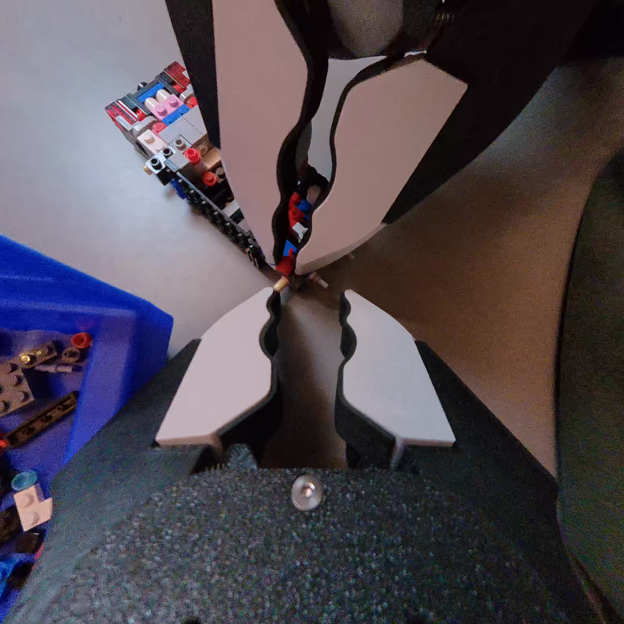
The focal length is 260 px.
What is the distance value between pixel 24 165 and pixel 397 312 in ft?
0.754

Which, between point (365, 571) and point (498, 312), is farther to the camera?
point (498, 312)

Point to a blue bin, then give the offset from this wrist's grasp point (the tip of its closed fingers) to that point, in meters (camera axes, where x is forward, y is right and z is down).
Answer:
(101,337), offset (-0.054, -0.071, 0.018)

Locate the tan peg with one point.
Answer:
[281,283]

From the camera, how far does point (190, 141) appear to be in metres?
0.138

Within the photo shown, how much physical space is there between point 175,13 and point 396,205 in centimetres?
7.7

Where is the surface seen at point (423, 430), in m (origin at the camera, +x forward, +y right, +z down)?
(0.064, 0.027, 0.029)

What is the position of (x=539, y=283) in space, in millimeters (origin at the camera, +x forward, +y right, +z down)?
(169, 147, -19)

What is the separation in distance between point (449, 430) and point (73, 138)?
236 mm

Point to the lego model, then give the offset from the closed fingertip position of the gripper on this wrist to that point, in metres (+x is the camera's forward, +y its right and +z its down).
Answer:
(169,135), offset (-0.006, -0.074, -0.083)

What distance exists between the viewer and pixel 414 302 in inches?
6.25

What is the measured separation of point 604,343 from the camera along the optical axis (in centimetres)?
14.0

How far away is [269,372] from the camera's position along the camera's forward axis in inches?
3.11

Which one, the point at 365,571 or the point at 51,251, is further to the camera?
the point at 51,251

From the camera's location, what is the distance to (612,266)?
149 mm

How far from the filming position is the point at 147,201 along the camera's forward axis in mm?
152

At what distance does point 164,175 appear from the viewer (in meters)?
0.138

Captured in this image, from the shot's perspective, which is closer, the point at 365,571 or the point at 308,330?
the point at 365,571

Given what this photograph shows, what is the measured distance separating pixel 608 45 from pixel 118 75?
1.182 ft

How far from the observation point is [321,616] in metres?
0.036
